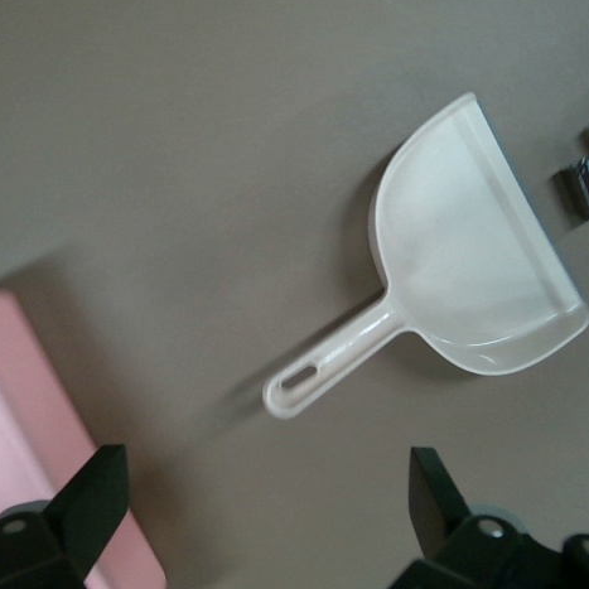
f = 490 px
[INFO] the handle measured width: 33 mm
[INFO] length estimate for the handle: 132 mm
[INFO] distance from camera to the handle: 376 mm
